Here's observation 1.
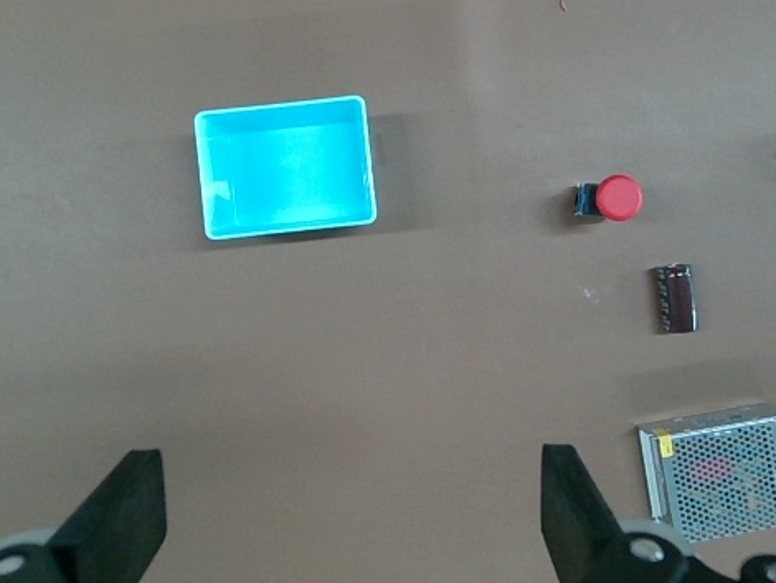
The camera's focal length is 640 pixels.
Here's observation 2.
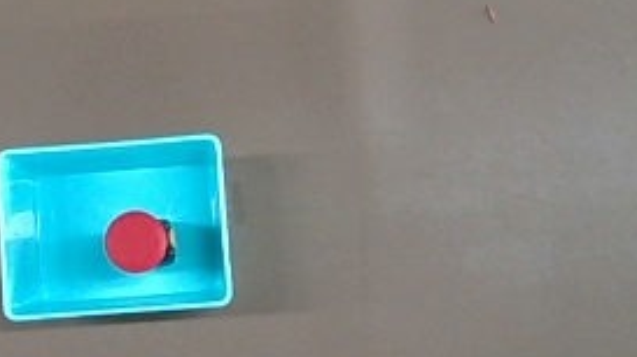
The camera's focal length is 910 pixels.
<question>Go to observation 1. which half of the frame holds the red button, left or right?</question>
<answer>right</answer>
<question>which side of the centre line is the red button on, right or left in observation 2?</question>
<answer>left</answer>
